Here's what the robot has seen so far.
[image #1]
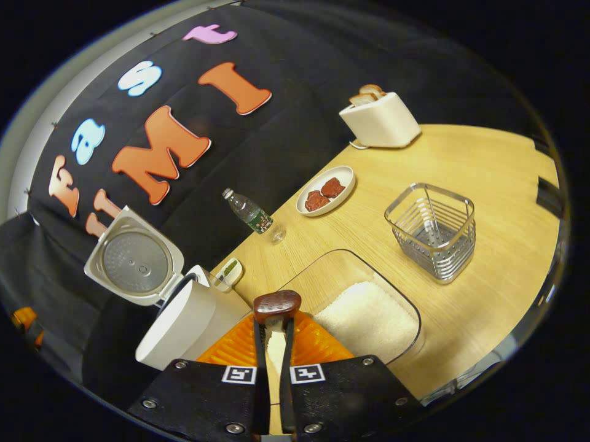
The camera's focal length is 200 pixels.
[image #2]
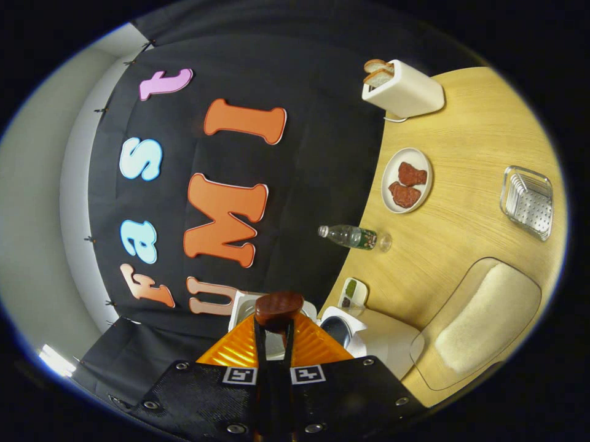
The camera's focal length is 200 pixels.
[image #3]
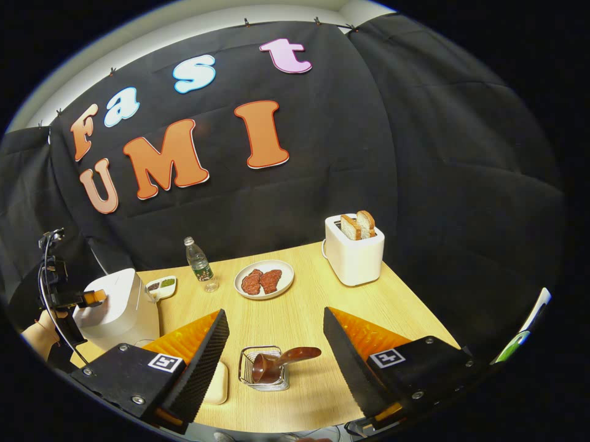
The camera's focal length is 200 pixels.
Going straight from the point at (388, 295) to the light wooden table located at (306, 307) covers 227 mm.
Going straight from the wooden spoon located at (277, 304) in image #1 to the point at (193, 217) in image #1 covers 736 mm.
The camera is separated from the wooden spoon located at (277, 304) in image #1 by 114 mm.
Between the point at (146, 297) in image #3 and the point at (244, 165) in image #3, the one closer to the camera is the point at (146, 297) in image #3.
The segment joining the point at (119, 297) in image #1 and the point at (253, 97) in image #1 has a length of 1242 mm.
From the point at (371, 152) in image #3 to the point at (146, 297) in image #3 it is 1005 mm.
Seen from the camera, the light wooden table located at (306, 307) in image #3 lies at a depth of 484 mm.
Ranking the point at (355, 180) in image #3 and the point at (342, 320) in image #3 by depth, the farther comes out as the point at (355, 180) in image #3.
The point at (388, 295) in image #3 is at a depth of 461 mm.
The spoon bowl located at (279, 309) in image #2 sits 113 mm from the camera.
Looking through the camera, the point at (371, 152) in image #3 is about 735 mm away.
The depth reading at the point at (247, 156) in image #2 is 646 mm.
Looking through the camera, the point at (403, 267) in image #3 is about 820 mm away.
